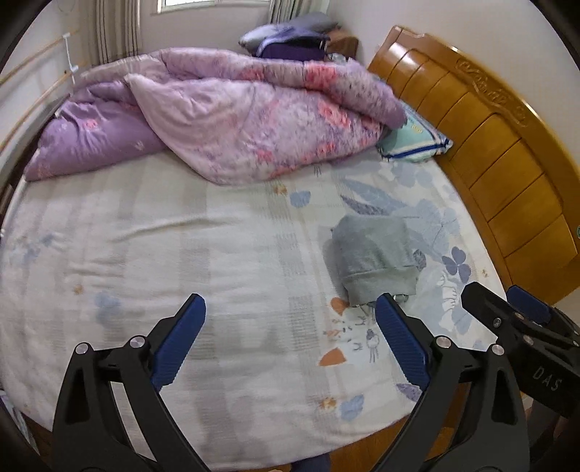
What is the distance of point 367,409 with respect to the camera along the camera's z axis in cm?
36.8

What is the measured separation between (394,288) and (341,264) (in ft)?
0.474

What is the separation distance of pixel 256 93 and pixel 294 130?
21.7 centimetres

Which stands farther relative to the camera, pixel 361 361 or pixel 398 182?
pixel 398 182

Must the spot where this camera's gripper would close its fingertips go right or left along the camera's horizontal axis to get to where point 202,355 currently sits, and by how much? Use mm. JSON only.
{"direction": "left", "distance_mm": 184}

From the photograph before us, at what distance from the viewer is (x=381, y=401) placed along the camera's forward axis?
14.96 inches

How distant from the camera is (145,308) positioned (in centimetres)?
39.0

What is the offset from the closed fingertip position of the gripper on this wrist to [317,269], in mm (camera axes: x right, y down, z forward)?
(61, 52, 399)

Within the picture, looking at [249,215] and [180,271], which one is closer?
[180,271]

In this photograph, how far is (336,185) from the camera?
688 millimetres

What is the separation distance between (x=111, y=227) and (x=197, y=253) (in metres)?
0.277

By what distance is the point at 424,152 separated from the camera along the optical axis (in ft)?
2.804

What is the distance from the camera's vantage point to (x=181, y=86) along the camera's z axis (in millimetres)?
603

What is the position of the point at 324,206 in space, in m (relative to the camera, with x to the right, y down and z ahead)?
(0.092, -0.078, 0.634)

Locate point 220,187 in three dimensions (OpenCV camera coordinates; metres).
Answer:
(-0.202, -0.130, 0.591)

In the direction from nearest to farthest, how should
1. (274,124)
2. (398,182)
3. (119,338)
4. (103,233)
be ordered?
1. (119,338)
2. (103,233)
3. (274,124)
4. (398,182)

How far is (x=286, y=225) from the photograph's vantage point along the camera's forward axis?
57.4 cm

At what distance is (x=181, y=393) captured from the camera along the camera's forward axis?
1.060 feet

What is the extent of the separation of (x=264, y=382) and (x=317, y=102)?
2.620 ft

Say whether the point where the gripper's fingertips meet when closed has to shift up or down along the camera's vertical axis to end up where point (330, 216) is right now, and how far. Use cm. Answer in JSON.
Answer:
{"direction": "up", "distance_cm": 8.5}

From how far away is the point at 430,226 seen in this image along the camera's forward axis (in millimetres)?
689

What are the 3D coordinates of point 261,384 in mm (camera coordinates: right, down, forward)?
(-63, 309, 374)

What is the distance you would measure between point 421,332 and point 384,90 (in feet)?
2.669

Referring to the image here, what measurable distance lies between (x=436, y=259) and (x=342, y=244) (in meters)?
0.380

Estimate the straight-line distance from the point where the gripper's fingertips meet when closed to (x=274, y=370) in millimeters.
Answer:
364

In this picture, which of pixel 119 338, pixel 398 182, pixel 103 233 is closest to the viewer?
pixel 119 338

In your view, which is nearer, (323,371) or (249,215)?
(323,371)
